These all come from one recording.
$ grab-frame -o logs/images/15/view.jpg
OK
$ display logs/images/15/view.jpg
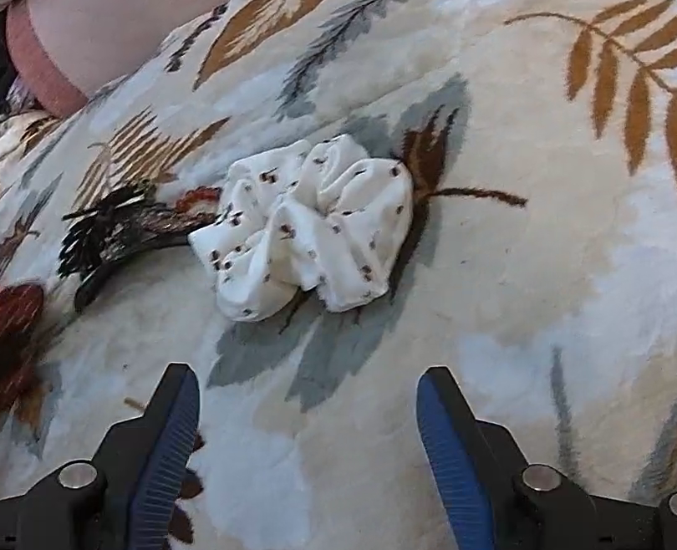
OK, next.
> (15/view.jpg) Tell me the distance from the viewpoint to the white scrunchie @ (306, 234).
About 0.181 m.
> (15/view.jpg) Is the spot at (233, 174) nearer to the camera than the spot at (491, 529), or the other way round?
The spot at (491, 529).
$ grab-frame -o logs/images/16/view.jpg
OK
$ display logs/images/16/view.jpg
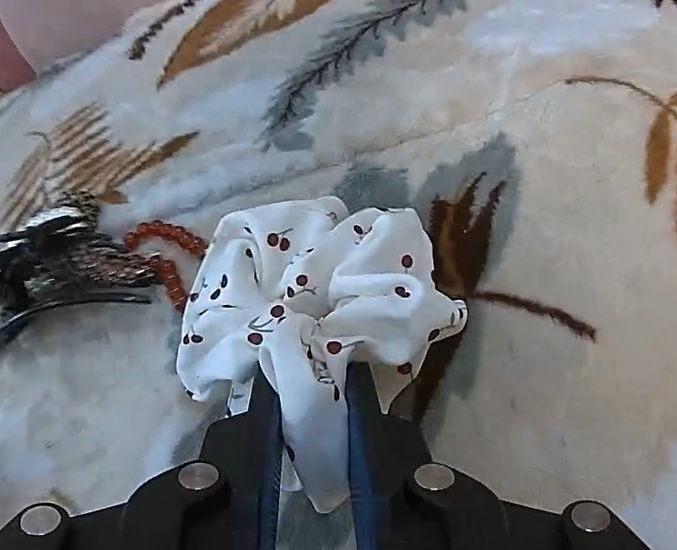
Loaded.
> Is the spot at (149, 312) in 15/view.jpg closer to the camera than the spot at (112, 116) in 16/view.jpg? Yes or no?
Yes.
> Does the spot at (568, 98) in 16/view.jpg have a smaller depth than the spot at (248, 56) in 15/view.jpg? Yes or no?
Yes.
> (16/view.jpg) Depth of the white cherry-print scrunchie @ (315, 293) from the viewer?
About 0.127 m.
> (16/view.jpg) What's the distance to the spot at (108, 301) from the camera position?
About 0.209 m.
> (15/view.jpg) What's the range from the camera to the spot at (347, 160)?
About 0.208 m.
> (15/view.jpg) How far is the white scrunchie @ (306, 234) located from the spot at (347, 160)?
About 0.045 m.
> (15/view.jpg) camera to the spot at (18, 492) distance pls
About 0.224 m.
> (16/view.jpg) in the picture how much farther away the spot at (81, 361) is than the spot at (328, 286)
About 0.069 m.
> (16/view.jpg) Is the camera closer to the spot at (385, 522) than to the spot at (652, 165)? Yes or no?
Yes.
